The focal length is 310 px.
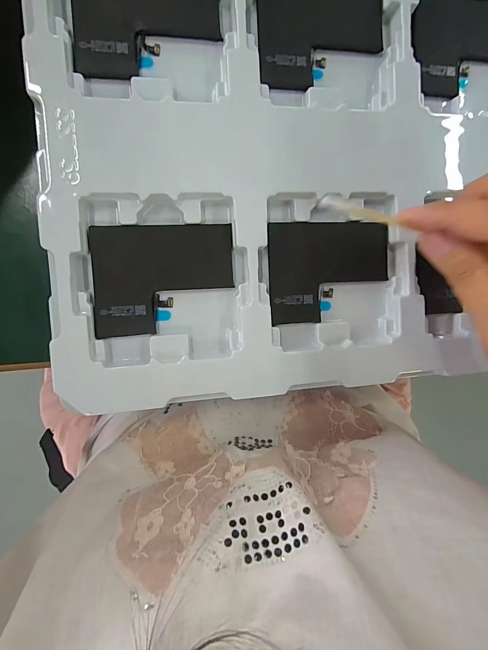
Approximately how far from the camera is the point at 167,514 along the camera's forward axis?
0.166 m

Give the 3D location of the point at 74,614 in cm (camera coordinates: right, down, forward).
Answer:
(-6.9, 11.8, 13.4)

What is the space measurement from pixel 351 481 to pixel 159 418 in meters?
0.131

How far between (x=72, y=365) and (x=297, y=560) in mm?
140

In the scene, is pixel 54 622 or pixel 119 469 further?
pixel 119 469

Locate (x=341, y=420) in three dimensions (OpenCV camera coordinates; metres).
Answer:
(0.074, 0.072, 0.245)

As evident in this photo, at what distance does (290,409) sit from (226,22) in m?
0.251

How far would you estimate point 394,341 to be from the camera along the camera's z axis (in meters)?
0.197

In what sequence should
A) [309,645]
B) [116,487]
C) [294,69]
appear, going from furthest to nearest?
[116,487], [294,69], [309,645]

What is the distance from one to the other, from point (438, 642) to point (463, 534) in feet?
0.144

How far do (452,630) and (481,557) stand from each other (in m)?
0.033

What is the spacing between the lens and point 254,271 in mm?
178

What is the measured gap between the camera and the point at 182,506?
0.556 ft

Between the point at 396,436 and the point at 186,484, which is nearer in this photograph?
the point at 186,484

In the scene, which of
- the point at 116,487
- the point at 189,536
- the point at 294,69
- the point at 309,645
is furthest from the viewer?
the point at 116,487

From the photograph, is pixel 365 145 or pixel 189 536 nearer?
pixel 189 536

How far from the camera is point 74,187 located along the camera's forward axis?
0.152m

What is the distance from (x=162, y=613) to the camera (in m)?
0.125

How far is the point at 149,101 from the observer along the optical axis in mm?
158

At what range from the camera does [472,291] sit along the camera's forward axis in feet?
0.488

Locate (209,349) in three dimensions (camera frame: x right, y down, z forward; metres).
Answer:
(-0.021, 0.014, 0.189)

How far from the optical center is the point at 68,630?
0.428 feet

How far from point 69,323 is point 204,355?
0.244 feet
